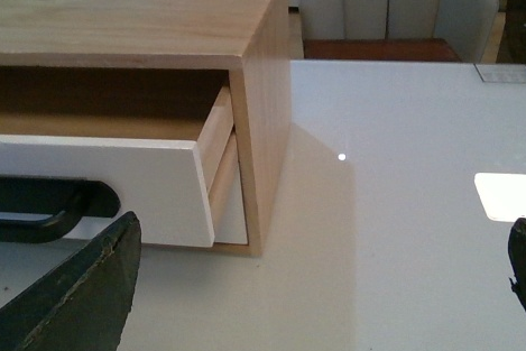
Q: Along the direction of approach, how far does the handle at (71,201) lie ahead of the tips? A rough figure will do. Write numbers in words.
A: thirteen centimetres
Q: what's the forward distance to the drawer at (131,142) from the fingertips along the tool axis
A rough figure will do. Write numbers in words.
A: fourteen centimetres
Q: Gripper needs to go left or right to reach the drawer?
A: left
